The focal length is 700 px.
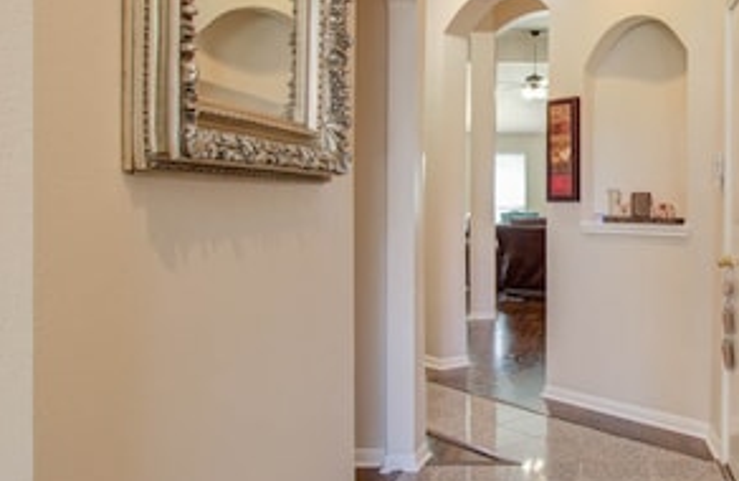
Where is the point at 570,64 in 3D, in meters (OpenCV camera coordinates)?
(1.20, -1.05, 3.96)

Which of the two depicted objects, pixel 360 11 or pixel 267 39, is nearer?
pixel 267 39

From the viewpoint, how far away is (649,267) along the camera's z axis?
139 inches

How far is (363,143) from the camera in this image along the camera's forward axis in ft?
10.4

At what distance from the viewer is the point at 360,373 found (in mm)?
3223

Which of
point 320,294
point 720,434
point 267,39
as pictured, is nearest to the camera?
point 267,39

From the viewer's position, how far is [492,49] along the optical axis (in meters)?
5.75

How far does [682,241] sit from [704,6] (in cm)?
118

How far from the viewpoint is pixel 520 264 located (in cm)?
821

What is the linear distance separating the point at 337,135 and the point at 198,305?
2.44 ft

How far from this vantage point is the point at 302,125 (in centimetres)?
181

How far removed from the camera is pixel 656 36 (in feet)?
12.2

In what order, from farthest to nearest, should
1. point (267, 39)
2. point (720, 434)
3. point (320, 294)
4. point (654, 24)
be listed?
point (654, 24) → point (720, 434) → point (320, 294) → point (267, 39)

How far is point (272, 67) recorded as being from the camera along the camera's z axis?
5.46ft

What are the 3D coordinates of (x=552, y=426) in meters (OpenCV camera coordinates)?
(0.98, 0.98, 3.65)

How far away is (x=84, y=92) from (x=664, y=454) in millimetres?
2952

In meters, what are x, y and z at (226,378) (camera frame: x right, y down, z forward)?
(-0.28, 0.28, 1.58)

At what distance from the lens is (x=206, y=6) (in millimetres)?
1371

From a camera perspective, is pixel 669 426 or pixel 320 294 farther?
pixel 669 426

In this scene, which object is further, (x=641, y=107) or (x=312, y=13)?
(x=641, y=107)

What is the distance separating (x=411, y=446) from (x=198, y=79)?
7.43 feet

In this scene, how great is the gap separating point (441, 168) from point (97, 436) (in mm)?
3979

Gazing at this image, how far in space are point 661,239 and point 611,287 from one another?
1.45 ft
